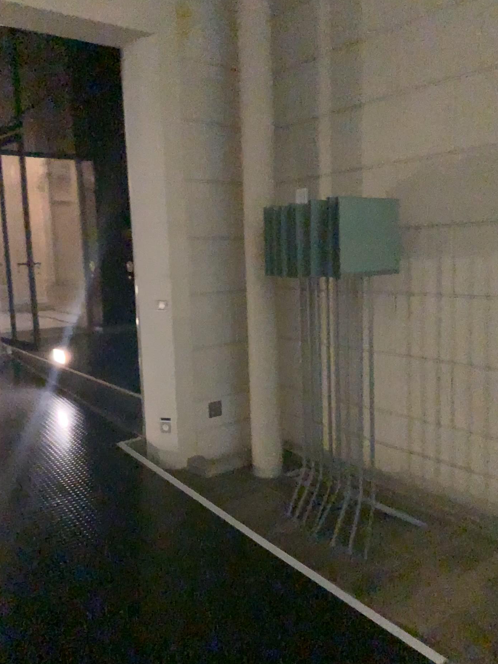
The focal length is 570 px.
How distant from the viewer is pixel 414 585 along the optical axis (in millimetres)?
2641

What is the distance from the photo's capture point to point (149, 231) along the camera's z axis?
13.1 ft

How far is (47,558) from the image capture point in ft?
9.18

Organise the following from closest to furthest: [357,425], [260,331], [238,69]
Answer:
[357,425] → [260,331] → [238,69]

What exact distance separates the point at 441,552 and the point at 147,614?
1490 millimetres

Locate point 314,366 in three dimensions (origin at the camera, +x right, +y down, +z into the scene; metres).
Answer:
(0.40, 0.21, 3.52)

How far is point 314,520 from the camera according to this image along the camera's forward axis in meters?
3.28

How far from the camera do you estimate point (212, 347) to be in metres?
4.31

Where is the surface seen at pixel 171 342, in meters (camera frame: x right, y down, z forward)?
(-0.55, 0.07, 4.08)

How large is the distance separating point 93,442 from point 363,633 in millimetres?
2583

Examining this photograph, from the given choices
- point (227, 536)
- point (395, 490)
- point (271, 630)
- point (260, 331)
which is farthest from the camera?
point (260, 331)

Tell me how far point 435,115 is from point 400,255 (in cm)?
82

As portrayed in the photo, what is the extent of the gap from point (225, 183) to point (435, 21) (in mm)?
1747

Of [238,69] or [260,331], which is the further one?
[238,69]

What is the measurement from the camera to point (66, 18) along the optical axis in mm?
3402

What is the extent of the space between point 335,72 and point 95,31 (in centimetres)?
157

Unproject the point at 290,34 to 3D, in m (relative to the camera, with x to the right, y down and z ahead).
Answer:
(0.29, -2.13, 4.07)

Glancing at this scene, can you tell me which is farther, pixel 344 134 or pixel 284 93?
pixel 284 93

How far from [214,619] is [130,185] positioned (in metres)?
2.74

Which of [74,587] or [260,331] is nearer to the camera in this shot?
[74,587]

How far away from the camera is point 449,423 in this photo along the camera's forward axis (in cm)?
345

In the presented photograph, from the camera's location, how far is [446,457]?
349 cm

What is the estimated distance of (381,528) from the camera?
3189 millimetres
